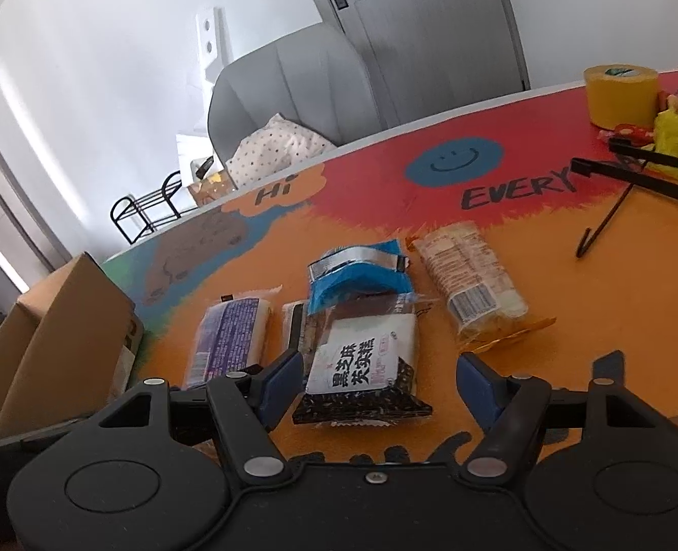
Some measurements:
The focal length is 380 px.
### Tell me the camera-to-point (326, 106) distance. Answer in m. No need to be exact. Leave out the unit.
0.9

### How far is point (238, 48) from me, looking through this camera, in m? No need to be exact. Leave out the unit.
1.6

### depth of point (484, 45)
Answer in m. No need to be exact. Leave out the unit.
1.5

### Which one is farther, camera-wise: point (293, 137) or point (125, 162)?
point (125, 162)

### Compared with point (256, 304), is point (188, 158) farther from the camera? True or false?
true

